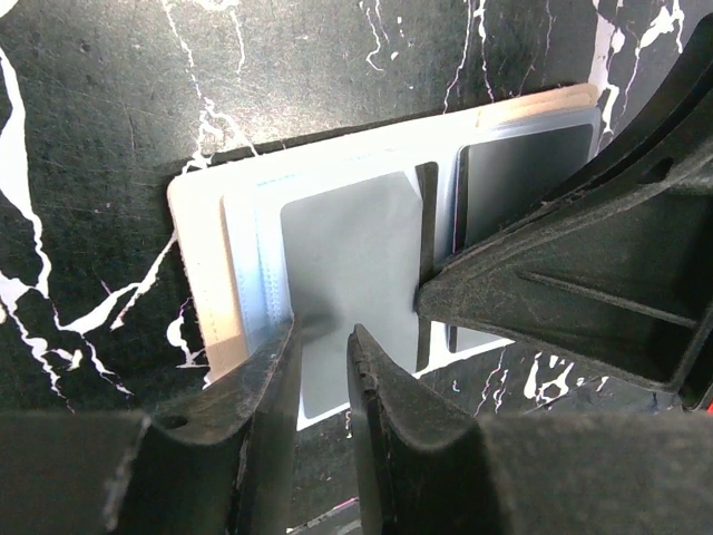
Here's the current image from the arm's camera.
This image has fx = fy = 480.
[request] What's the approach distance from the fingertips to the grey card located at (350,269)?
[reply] 1.8 cm
